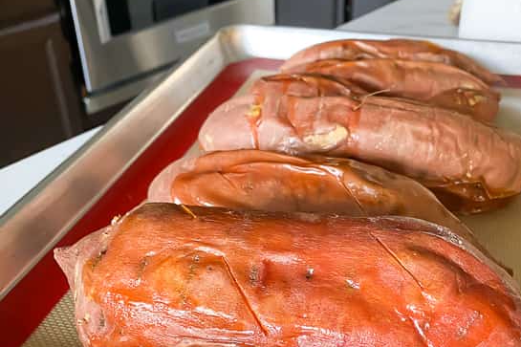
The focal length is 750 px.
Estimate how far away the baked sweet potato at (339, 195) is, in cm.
37.6
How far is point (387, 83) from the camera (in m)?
0.493
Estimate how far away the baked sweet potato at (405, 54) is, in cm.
53.6
